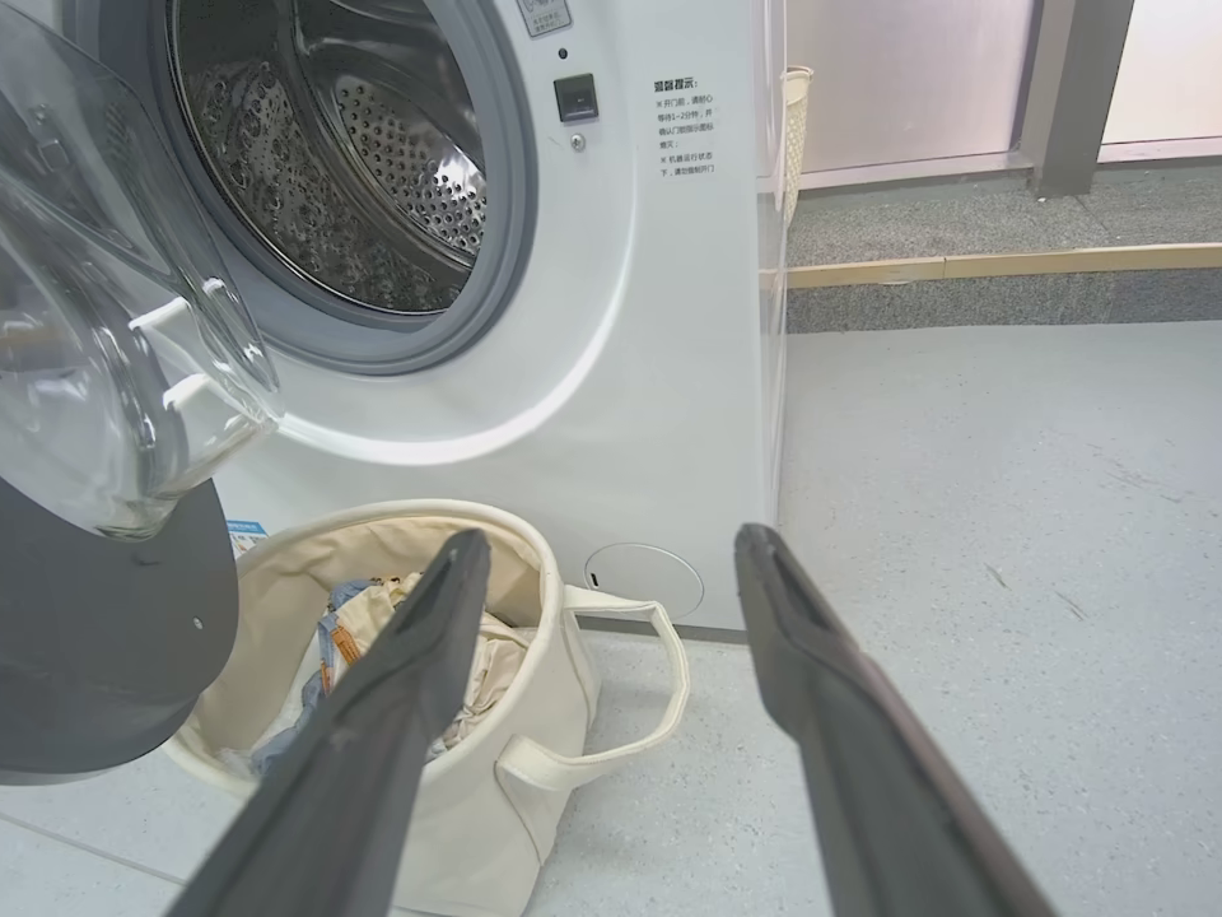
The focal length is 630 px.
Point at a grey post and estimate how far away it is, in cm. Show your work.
Position in the image: (1076, 52)
Endpoints: (1029, 89), (1110, 101)
Size in pixels = √((1110 − 1029)² + (101 − 89)²) = 82 px
Real size ≈ 12.3 cm
Distance = focal length × real size / size in pixels = 630 × 12.3 / 82 = 94.5 cm
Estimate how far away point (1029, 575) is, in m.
0.63
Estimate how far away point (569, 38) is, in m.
0.33
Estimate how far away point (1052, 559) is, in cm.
64.0
